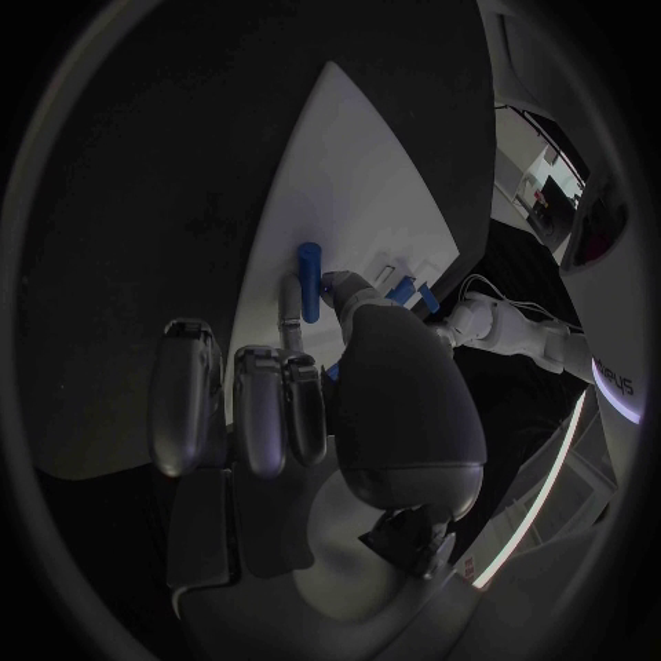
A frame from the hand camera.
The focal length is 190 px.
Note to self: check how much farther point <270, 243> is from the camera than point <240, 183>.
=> 1.1 inches
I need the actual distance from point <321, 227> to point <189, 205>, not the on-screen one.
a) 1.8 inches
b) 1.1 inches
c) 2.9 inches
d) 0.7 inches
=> c
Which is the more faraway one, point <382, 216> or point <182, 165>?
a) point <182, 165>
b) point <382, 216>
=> b
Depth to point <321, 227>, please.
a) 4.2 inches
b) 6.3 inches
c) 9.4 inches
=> a
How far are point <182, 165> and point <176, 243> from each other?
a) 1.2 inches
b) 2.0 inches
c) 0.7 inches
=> a
